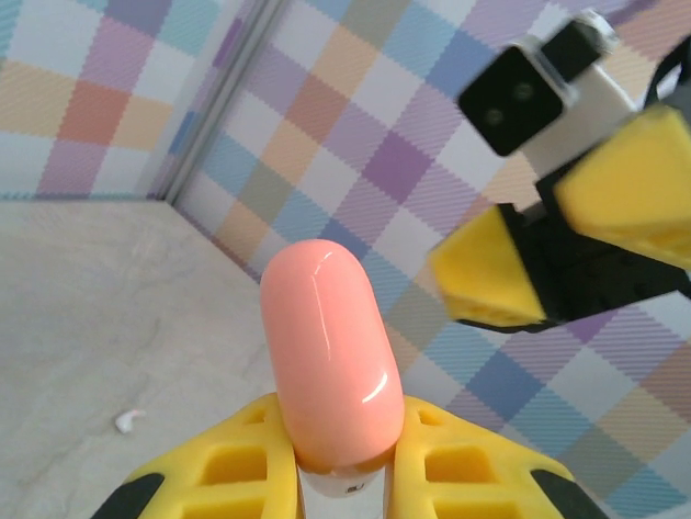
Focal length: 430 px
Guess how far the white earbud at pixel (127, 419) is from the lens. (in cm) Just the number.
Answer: 38.0
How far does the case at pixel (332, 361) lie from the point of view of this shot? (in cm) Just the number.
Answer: 6.5
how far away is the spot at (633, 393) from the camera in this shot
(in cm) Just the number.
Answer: 63.1
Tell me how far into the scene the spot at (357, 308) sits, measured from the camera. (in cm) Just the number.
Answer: 7.1
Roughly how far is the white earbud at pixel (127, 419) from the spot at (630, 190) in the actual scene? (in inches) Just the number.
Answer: 16.2
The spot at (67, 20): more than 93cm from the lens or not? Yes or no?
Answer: no
